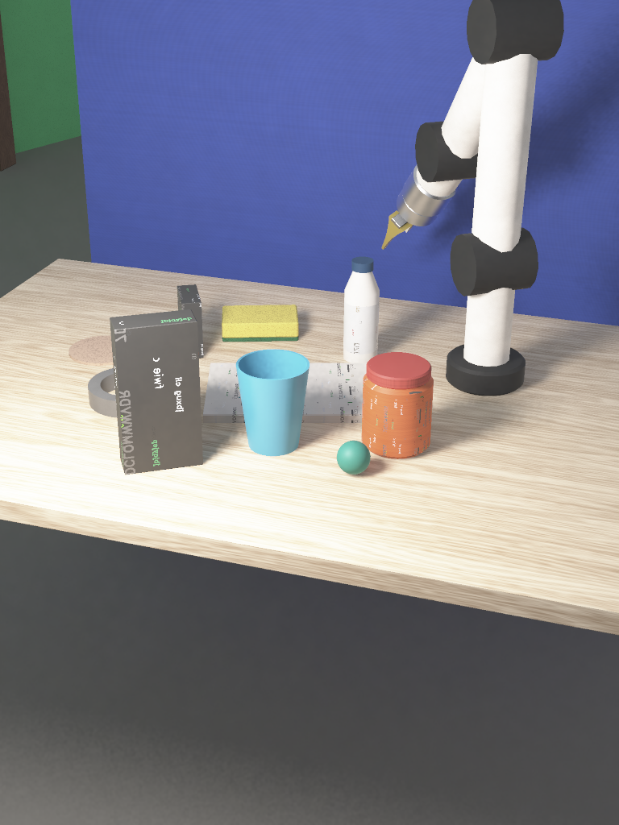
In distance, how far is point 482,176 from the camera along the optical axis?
1.521m

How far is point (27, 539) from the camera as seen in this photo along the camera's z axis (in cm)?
241.6

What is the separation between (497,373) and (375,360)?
222mm

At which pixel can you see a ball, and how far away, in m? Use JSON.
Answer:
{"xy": [353, 457], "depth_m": 1.415}

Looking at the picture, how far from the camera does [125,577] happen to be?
7.552 ft

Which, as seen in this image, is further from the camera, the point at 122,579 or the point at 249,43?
the point at 122,579

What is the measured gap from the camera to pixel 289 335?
5.837 ft

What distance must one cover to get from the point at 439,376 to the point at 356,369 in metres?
0.115

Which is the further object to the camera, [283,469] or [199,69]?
[199,69]

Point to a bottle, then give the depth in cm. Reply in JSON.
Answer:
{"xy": [361, 313], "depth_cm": 167.9}

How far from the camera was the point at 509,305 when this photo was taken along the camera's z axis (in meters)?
1.596

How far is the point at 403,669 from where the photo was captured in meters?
2.064

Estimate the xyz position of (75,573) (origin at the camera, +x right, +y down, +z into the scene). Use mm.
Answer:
(-442, 304, 2313)

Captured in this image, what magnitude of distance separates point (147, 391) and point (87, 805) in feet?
2.385

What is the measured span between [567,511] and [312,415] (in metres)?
0.355

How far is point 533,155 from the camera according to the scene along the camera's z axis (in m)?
1.905

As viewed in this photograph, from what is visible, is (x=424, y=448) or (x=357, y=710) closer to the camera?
(x=424, y=448)

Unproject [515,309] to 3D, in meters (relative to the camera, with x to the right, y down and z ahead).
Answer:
(0.340, -0.170, 2.026)

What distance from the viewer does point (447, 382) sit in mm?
1663
